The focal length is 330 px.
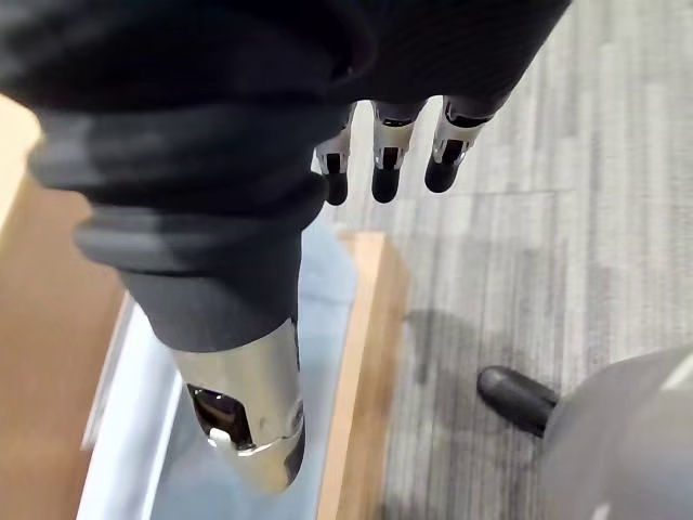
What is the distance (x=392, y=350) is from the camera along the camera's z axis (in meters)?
0.571

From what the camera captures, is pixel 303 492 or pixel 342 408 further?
pixel 342 408

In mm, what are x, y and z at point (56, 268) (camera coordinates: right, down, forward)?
(-124, -2, 144)

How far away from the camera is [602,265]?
1.699 ft

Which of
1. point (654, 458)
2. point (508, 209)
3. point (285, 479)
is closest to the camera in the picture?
point (285, 479)

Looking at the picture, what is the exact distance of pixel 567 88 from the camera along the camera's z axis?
600mm

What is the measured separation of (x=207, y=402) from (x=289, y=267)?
0.110ft

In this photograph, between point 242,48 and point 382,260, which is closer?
point 242,48

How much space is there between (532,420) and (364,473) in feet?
0.888

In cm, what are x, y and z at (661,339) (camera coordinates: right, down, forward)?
(46.8, 9.7, 46.8)

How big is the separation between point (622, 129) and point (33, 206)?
2.513 ft

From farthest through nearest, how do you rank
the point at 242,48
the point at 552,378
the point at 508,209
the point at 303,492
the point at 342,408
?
1. the point at 508,209
2. the point at 552,378
3. the point at 342,408
4. the point at 303,492
5. the point at 242,48

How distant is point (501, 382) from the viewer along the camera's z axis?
0.527 meters

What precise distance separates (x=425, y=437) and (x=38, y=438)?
551mm

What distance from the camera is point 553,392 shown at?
506 millimetres

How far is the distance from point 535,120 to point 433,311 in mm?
403

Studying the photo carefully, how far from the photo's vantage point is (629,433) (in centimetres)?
19.8

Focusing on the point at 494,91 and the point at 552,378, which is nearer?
the point at 494,91

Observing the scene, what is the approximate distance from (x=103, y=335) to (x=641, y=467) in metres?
0.295

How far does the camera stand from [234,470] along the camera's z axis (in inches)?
3.12

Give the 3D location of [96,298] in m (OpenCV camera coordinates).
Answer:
(-0.115, 0.012, 0.157)

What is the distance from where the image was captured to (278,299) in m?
0.063

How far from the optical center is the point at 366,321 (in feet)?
1.500
